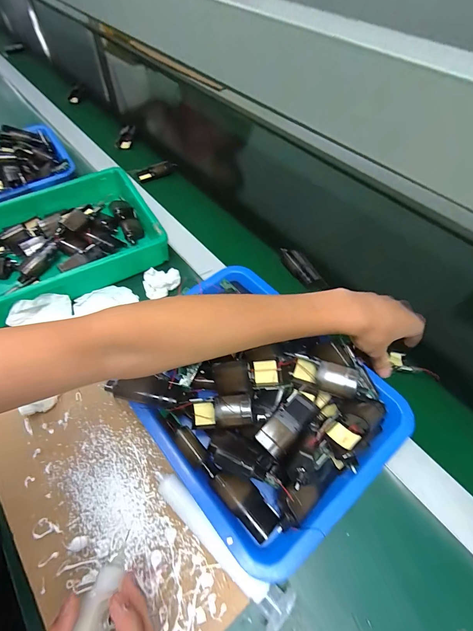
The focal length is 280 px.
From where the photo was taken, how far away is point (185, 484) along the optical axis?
29.0cm

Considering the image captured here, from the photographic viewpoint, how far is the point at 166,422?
1.049 ft

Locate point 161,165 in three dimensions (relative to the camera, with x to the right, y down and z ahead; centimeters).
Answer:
(-18.4, -34.7, 68.1)

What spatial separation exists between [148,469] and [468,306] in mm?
860

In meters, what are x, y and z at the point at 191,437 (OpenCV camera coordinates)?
(-0.054, 0.141, 0.307)

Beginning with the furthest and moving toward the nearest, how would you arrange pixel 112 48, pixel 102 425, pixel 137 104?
pixel 137 104 > pixel 112 48 > pixel 102 425

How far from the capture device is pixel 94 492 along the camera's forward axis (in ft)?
0.981

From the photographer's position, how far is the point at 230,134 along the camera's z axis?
4.784 feet

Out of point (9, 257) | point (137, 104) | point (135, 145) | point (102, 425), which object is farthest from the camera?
point (137, 104)

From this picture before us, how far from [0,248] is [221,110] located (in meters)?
1.133

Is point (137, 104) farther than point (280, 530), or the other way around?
point (137, 104)

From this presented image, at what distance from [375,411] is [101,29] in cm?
181.7

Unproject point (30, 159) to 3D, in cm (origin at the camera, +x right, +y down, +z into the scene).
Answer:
(-49.1, -36.1, 65.0)

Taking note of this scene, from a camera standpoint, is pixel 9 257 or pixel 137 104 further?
pixel 137 104

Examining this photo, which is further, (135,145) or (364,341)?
(135,145)

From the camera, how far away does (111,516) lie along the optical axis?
286 mm

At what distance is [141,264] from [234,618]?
0.467 metres

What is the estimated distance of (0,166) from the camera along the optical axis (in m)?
0.597

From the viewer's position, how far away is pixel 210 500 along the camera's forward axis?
0.922 feet

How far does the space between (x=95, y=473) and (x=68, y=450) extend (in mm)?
47

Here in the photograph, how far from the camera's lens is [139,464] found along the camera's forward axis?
1.046ft

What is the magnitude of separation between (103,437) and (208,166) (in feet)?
5.763

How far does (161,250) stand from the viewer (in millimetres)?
471
